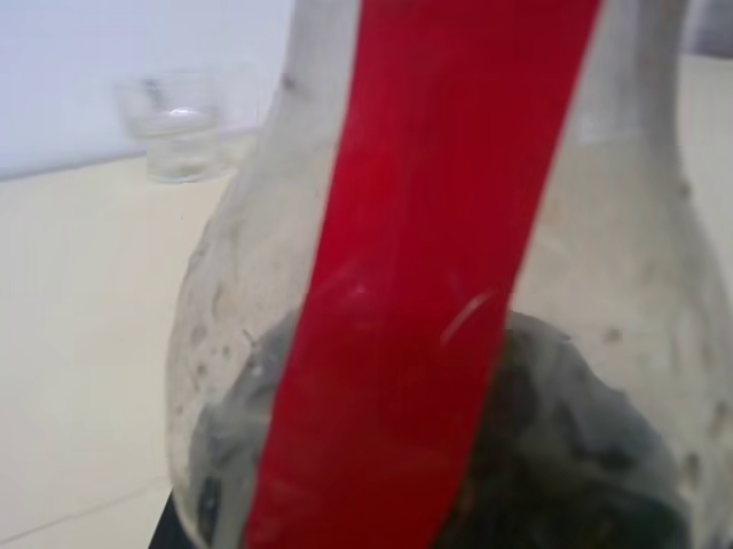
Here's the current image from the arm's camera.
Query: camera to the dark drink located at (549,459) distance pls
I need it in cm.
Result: about 12.7 cm
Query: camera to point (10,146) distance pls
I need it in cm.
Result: about 42.1 cm
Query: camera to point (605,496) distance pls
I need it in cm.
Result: about 12.1 cm
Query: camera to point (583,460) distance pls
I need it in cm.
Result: about 12.8 cm
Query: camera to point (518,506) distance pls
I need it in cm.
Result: about 11.5 cm
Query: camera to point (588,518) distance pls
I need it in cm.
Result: about 11.6 cm
